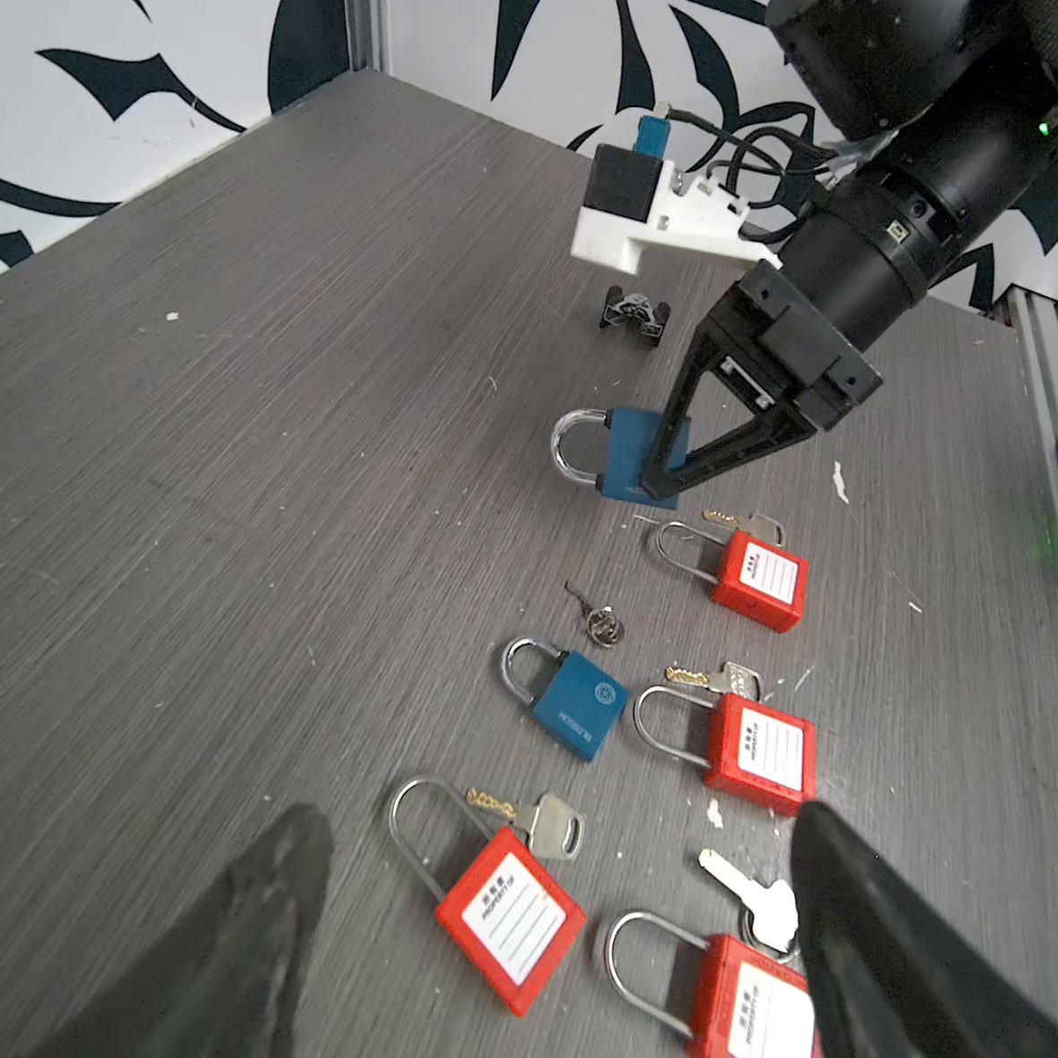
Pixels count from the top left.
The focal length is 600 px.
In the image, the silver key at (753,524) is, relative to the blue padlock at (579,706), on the right.
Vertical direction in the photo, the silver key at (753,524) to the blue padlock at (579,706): down.
